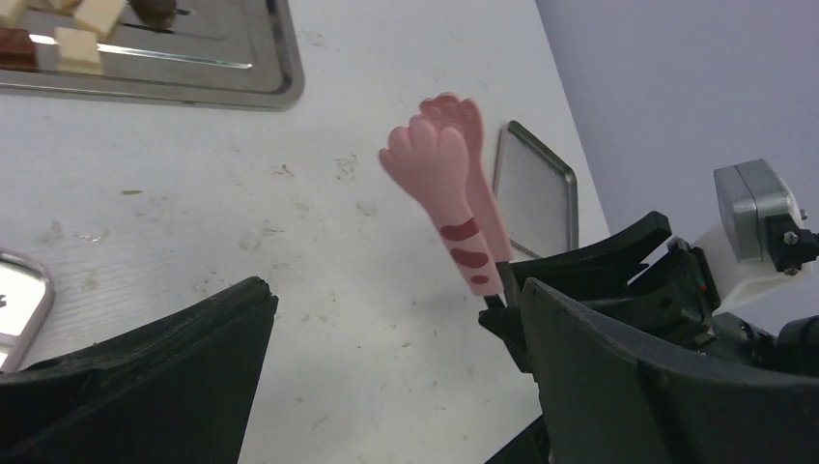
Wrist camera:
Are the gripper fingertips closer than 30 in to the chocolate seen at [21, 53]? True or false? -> true
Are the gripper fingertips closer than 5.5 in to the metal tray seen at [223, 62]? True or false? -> false
